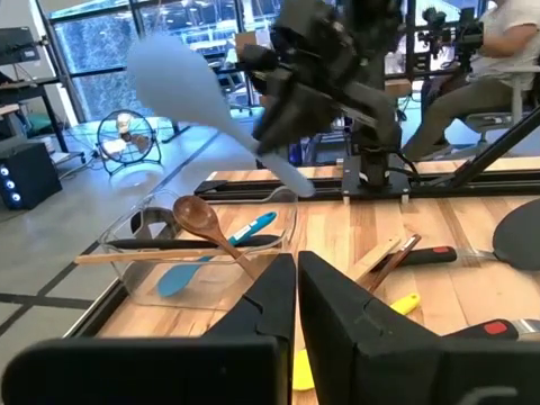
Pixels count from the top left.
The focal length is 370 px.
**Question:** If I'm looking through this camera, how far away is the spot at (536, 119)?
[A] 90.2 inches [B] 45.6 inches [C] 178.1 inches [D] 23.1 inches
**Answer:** D

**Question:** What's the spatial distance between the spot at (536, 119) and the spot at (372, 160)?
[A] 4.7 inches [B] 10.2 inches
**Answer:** B

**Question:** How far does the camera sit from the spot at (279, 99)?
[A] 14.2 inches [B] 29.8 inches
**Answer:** A

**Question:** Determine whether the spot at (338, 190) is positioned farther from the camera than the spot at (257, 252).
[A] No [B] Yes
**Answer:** B

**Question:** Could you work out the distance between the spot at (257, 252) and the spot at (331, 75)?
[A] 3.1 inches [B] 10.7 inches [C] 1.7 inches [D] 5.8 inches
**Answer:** B

